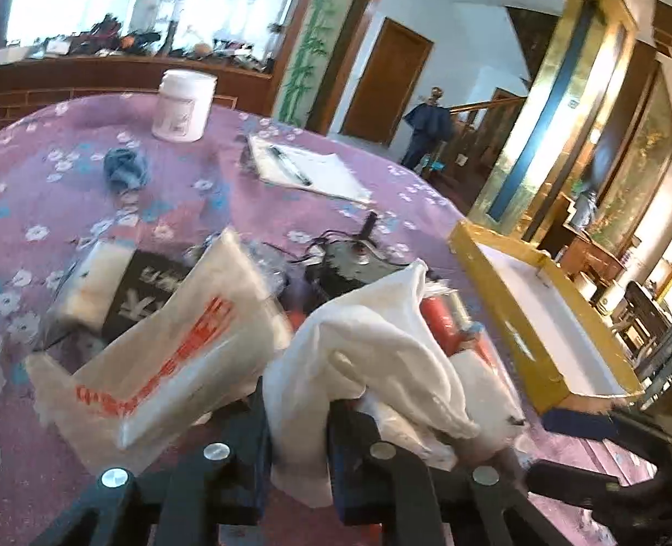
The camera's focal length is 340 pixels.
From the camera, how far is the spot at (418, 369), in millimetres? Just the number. 88
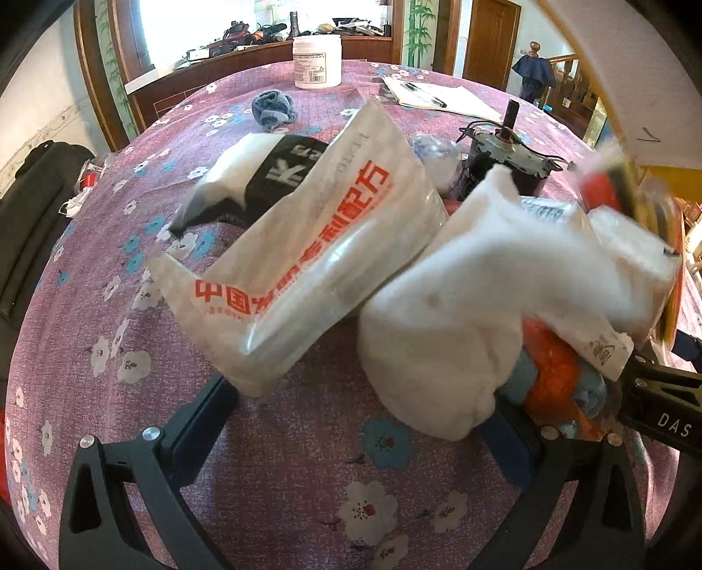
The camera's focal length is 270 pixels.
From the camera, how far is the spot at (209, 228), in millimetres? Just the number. 164
